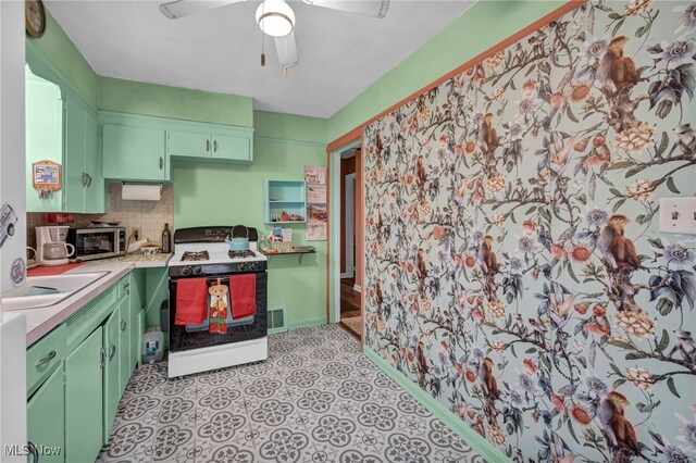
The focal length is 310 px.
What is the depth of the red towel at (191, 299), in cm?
234.0
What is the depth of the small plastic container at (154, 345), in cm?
265.8
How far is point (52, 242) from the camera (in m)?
2.109
